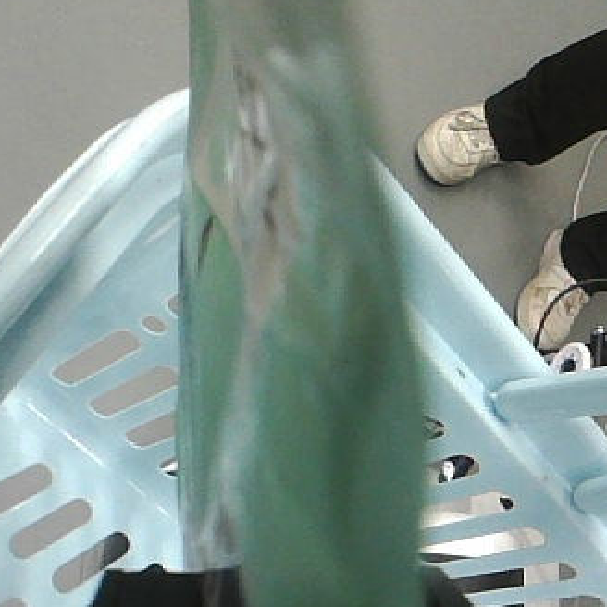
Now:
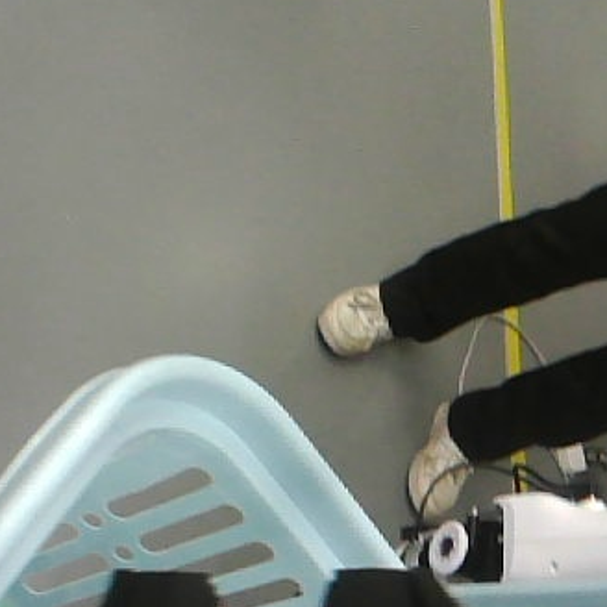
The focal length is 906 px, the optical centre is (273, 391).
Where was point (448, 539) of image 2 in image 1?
[570, 361]
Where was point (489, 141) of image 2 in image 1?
out of view
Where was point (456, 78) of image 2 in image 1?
out of view
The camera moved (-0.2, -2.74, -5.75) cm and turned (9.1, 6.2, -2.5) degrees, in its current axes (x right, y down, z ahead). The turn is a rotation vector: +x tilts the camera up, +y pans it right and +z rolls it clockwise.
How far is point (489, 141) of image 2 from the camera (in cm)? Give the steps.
Match in image 1: out of view, so can't triangulate
Depth by eye ≈ 226.9 cm
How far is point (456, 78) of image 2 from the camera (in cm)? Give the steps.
Match in image 1: out of view, so can't triangulate
Depth by eye ≈ 222.8 cm
